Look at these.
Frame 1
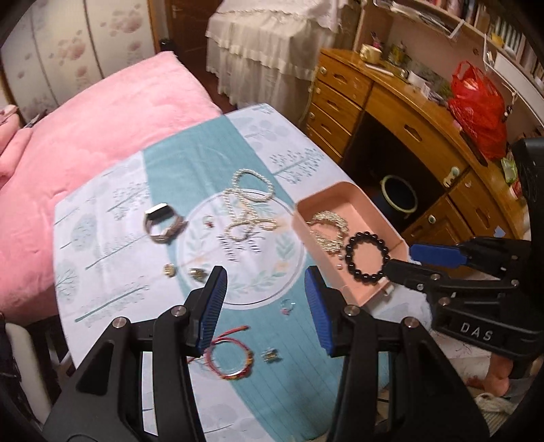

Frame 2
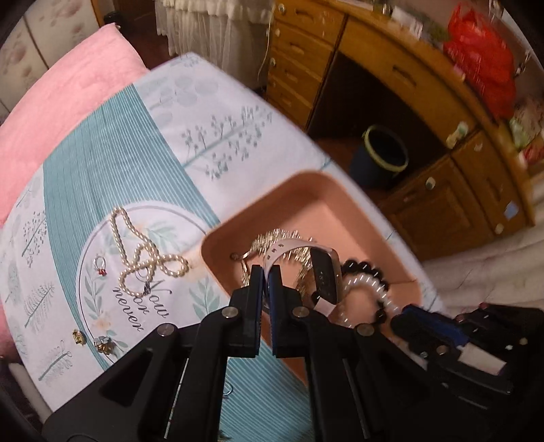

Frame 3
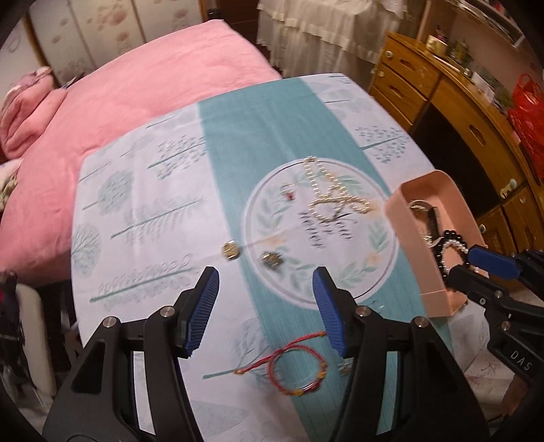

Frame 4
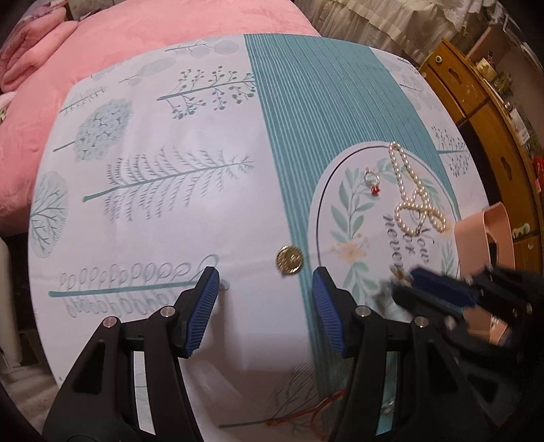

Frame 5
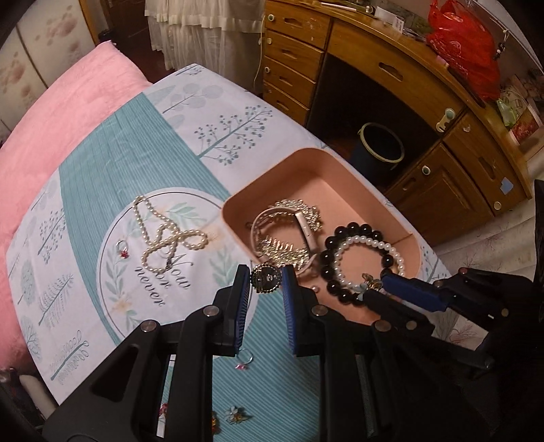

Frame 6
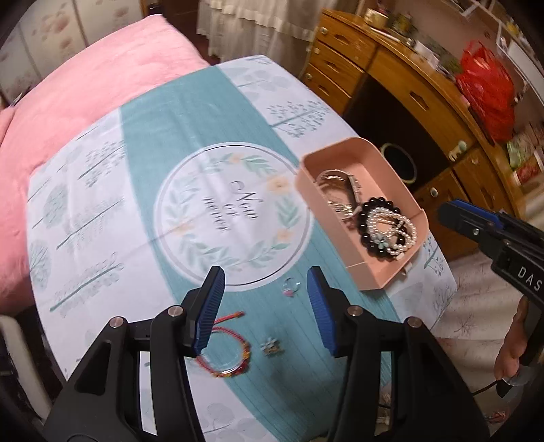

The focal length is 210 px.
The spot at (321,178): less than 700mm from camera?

yes

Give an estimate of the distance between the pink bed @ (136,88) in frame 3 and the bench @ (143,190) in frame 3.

768mm

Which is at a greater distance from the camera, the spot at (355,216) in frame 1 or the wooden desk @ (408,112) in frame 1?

the wooden desk @ (408,112) in frame 1

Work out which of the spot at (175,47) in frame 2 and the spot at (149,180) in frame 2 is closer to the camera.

the spot at (149,180) in frame 2

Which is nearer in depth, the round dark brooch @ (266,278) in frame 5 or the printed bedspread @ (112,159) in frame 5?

the round dark brooch

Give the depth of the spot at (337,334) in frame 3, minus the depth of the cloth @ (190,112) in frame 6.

-244mm

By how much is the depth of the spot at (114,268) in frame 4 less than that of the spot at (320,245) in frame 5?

85mm

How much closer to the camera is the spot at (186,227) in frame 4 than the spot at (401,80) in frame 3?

514mm

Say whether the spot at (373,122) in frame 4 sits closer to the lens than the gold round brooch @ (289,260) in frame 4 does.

no

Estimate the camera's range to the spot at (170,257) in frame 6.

229mm

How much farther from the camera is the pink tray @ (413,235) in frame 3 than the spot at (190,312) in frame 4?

128mm

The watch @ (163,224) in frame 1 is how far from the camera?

333mm

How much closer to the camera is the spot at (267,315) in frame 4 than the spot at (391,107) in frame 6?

776mm

